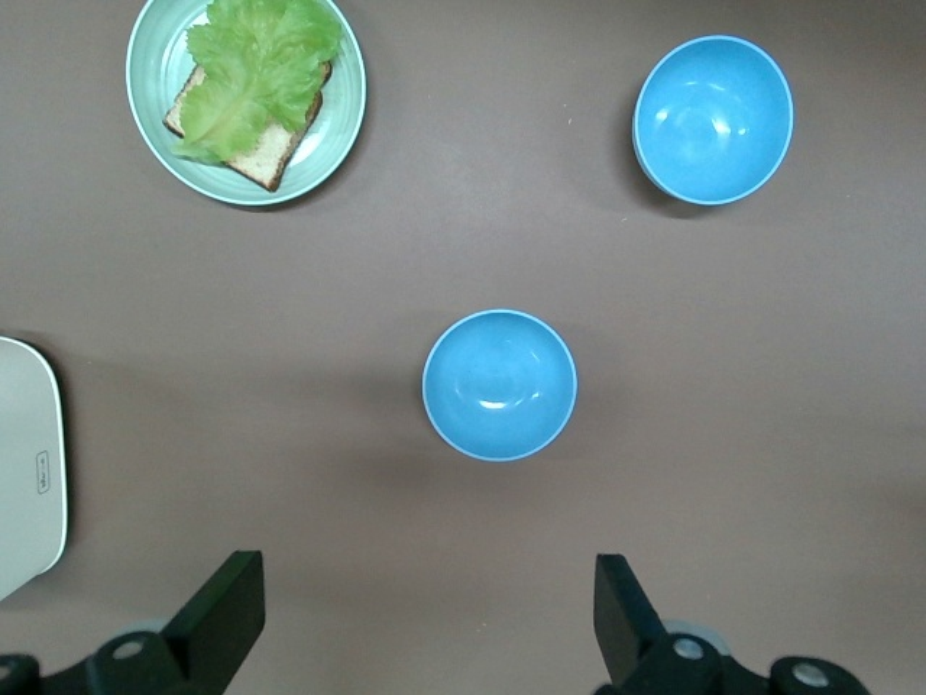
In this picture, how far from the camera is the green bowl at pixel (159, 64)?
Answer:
0.478 m
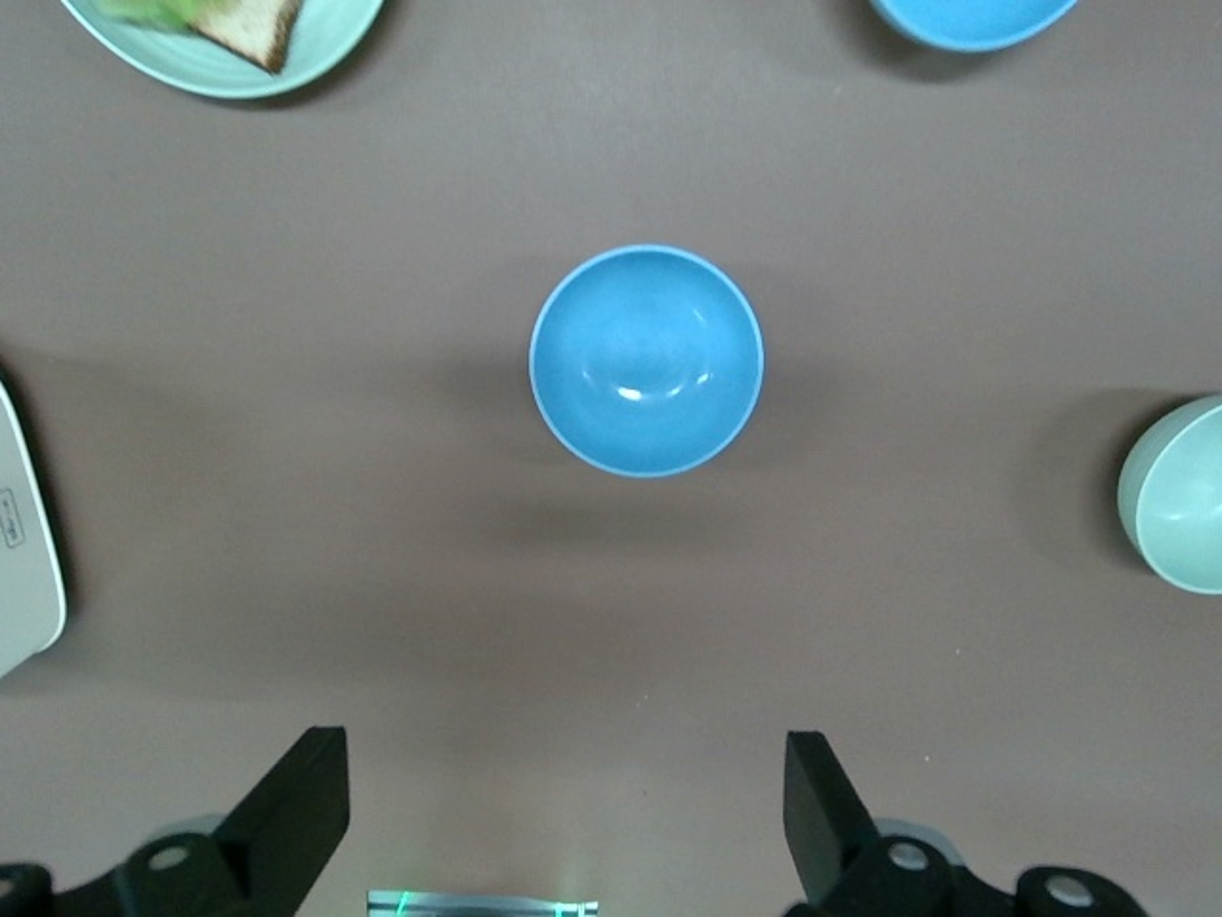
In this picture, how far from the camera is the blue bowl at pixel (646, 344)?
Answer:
0.459 m
